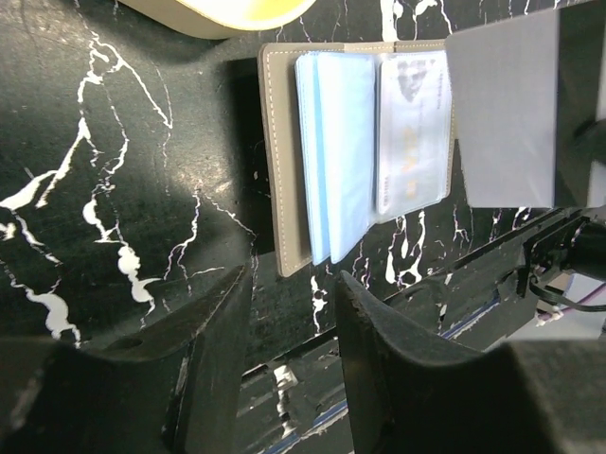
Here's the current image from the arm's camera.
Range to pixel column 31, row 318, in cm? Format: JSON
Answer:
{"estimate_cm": 14.5}
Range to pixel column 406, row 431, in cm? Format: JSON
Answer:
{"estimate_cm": 6.0}
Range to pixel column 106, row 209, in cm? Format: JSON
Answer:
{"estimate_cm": 14.9}
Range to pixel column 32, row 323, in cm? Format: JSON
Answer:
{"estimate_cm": 14.6}
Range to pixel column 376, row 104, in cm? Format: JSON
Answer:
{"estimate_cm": 20.0}
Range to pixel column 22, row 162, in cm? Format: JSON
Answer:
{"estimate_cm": 13.0}
